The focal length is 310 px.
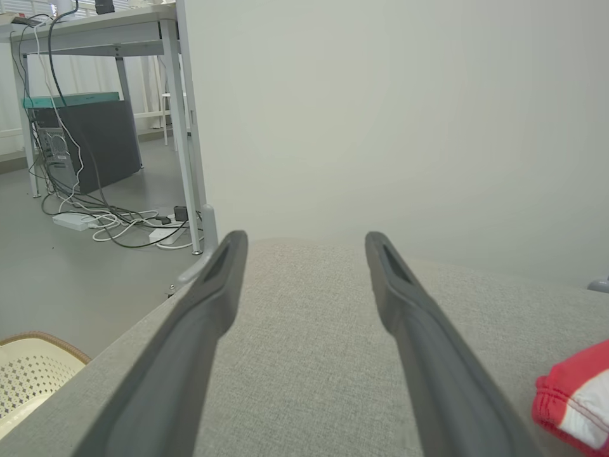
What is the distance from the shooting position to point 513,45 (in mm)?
500

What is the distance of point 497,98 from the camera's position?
1.772 feet

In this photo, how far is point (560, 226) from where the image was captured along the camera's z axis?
57.9 cm

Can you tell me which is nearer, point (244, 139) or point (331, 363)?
point (331, 363)

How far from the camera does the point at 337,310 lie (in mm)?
327

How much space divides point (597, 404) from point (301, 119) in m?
0.669

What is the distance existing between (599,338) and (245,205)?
2.526 ft

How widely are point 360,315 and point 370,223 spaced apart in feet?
1.471

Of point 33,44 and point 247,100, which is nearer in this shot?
point 247,100

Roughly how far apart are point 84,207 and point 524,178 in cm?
181.3

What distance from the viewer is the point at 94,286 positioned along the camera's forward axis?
104.0cm

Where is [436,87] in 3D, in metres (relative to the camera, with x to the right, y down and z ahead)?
(0.252, -0.269, 0.573)

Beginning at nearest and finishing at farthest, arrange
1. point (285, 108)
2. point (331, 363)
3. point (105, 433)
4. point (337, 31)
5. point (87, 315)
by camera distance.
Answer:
point (105, 433)
point (331, 363)
point (337, 31)
point (285, 108)
point (87, 315)

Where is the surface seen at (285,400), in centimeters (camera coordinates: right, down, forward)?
(-1.4, 12.9, 23.8)

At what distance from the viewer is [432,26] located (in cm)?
53.7

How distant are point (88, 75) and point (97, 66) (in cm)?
10.1

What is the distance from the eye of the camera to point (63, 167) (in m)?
1.656

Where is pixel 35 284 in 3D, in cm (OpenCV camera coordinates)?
(-90.9, 18.8, 106.6)

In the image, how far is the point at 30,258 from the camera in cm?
121.2

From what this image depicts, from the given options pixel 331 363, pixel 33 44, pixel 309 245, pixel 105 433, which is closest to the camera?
pixel 105 433

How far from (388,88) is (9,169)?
2.904 metres

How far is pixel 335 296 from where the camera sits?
35.1 centimetres

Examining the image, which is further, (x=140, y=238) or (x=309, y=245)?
(x=140, y=238)
